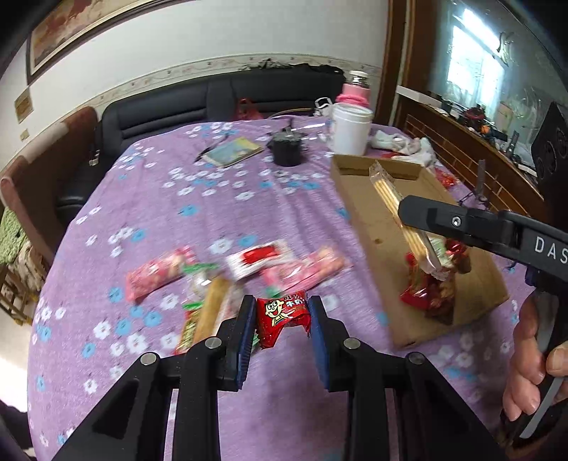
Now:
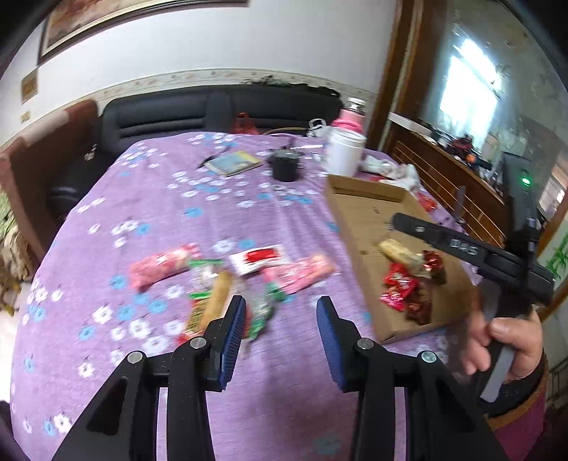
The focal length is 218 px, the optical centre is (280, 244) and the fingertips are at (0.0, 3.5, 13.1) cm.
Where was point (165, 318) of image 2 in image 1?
[161, 332]
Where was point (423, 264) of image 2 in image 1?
[445, 251]
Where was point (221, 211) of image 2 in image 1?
[218, 206]
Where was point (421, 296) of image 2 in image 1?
[442, 291]
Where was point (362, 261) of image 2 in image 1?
[376, 252]
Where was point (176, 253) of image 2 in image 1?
[169, 259]
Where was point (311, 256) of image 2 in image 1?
[317, 250]
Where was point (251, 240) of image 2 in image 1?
[251, 236]
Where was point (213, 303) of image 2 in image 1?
[206, 314]
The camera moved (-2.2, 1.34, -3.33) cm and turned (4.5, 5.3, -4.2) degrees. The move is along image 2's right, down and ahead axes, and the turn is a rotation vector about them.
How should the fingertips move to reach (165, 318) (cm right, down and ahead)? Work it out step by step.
Match in image 1: (161, 332)
Lens distortion: too large to triangulate
Depth by eye ≈ 20.1 cm
Right of the camera ≈ -12.3 cm
Down from the camera ≈ 8.0 cm
Offset = (right, down, depth) - fingertips = (-12.3, 8.0, 20.1) - (0.0, 3.5, 13.1) = (-12.3, 4.5, 7.0) cm
Is that point where the fingertips would close? no
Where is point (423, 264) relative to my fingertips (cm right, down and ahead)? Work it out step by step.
Match in image 1: (445, 251)
Lens distortion: large, but it mostly cancels out here
Corrected for the turn = (445, 251) rotated by (-4.5, -5.3, 4.2) degrees = (415, 278)
Shift in y = 278 - 264 = 14 px
Pixels from centre = 278 - 244 = 34 px
Depth = (focal length * move down - pixels from centre * move ahead) / shift = (218 * 1.34 - 34 * (-3.33)) / 14 = (292.12 - (-113.22)) / 14 = 405.34 / 14 = 29.0 cm
Right of the camera ≈ 22.5 cm
Down from the camera ≈ 3.1 cm
Offset = (right, down, depth) - fingertips = (22.5, 3.1, 29.0) - (0.0, 3.5, 13.1) = (22.5, -0.4, 15.9) cm
Is that point where the fingertips would close? no
